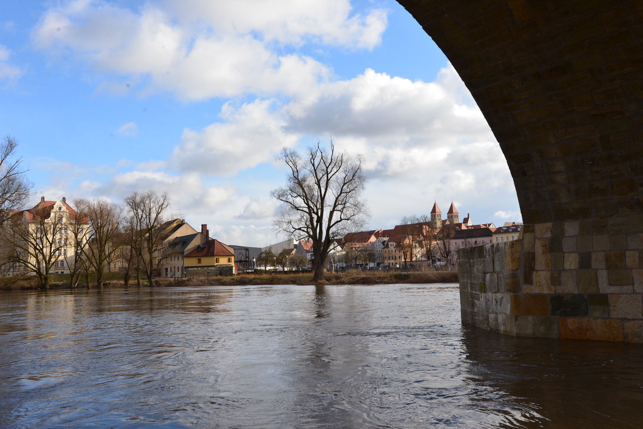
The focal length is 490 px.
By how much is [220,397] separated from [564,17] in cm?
568

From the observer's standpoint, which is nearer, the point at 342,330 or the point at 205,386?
the point at 205,386

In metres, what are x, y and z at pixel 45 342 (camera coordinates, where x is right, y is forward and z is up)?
(-4.53, 8.11, -2.09)

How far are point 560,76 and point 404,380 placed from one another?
4.49 m

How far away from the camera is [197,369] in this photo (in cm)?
550

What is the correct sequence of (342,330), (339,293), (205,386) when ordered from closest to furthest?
(205,386)
(342,330)
(339,293)

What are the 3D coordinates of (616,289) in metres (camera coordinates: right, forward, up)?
(3.97, 6.65, -1.00)

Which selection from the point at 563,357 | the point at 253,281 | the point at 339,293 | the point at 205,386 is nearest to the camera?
the point at 205,386

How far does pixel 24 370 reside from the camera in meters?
5.59

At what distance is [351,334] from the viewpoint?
827 cm

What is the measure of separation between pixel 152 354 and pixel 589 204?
250 inches

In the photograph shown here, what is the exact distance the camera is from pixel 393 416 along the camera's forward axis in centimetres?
351

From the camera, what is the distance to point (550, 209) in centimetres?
724

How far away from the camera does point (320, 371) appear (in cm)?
523

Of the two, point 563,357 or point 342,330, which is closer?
point 563,357

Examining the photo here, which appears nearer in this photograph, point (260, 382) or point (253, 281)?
point (260, 382)

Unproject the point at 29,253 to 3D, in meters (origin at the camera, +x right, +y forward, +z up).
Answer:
(-26.02, 44.03, -3.50)

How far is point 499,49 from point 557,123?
131 cm

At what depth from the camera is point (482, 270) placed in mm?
8352

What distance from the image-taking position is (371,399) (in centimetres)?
401

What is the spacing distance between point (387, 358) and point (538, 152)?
12.3 ft

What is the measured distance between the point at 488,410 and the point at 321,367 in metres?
2.20

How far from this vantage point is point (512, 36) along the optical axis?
6309 millimetres
